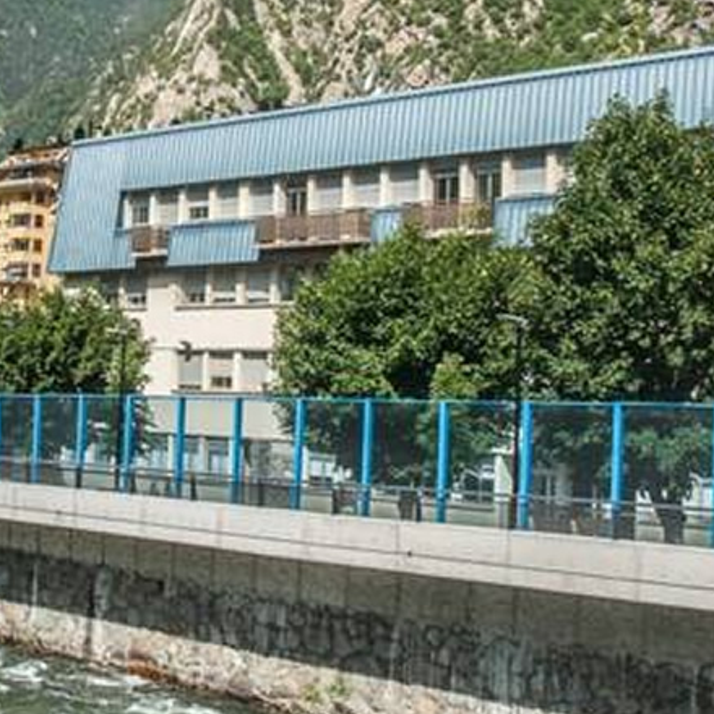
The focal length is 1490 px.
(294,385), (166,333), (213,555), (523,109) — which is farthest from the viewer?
(166,333)

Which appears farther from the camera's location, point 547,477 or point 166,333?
point 166,333

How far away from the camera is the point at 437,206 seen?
46.7 m

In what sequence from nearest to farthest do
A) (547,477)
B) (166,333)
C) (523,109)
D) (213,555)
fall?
1. (547,477)
2. (213,555)
3. (523,109)
4. (166,333)

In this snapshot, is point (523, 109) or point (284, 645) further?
point (523, 109)

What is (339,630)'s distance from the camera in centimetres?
2365

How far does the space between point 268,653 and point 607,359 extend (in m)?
8.55

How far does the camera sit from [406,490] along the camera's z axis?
77.0ft

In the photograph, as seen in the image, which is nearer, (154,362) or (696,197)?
(696,197)

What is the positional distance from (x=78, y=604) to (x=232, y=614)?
4791 mm

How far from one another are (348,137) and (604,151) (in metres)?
21.0

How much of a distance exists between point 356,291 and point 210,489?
10.2 meters

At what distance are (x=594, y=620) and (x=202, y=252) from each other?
34888mm

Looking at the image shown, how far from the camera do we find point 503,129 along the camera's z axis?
45.4m

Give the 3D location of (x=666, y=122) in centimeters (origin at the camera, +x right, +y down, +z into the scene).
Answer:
(607, -461, 2940)

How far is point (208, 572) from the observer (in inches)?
1023

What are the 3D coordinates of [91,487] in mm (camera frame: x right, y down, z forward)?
(-5268, 2594, 29434)

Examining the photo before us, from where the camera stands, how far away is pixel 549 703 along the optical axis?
20629 millimetres

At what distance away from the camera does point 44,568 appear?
29889 mm

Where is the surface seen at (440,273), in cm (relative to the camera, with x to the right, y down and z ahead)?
(200, -200, 3572)

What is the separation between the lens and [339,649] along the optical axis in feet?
77.5

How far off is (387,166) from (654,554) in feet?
101

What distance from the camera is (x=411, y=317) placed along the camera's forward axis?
115 ft
